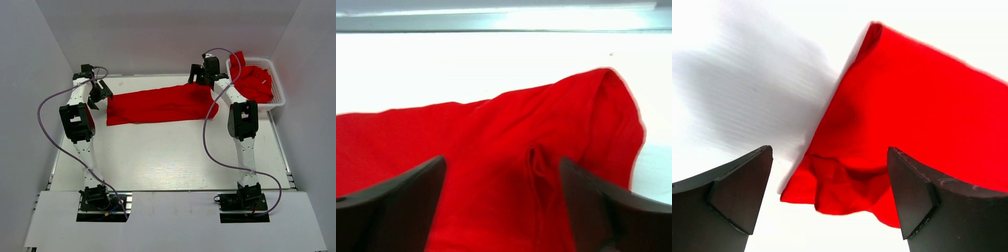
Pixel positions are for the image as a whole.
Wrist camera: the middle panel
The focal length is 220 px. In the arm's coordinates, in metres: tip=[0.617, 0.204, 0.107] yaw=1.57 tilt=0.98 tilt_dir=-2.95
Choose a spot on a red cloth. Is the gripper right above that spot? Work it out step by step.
Red cloth: pixel (500, 184)
Where the gripper would land: (526, 158)
Gap right in the picture ≈ -0.029 m
Gap up in the picture ≈ -0.028 m
Picture right, in the arm's axes = (cos(yaw), sin(yaw)) = (cos(1.57), sin(1.57)) = (0.001, 1.000)
Picture up, in the arm's axes = (-sin(yaw), cos(yaw)) = (-1.000, 0.001)
Move = gap right × picture right + gap up × picture up = -0.029 × (0.001, 1.000) + (-0.028) × (-1.000, 0.001) = (0.028, -0.029) m
Target = tip + move = (0.617, 0.204) + (0.028, -0.029) = (0.645, 0.175) m
Length of the move = √(0.028² + (-0.029)²) = 0.040 m
Lined up (within 0.02 m)? 0.040 ≥ 0.02, so no
